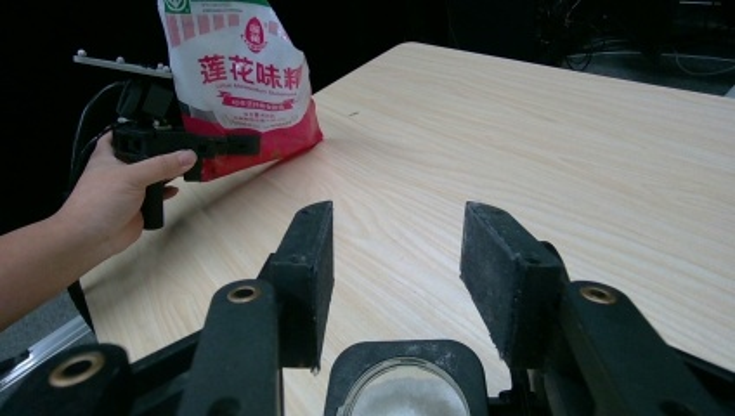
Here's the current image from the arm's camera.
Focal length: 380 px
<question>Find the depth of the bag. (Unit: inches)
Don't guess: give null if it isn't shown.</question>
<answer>Roughly 14.1 inches from the viewpoint.</answer>
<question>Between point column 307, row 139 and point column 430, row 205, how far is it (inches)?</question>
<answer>Looks like 7.1 inches.</answer>
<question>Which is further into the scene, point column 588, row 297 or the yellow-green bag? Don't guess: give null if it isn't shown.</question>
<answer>null</answer>
